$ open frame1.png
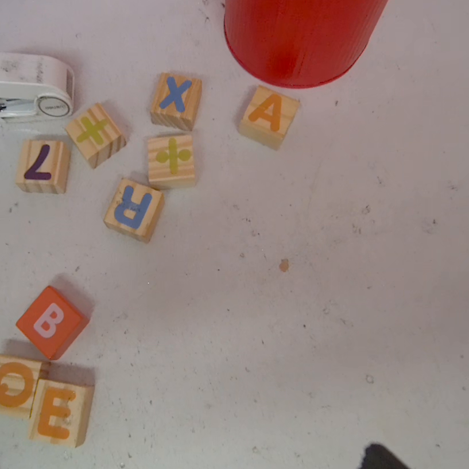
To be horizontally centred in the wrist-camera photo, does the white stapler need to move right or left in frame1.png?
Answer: right
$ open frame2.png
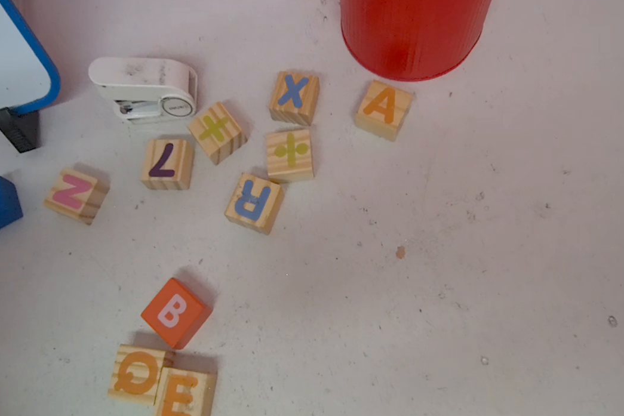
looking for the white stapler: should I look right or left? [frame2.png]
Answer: left
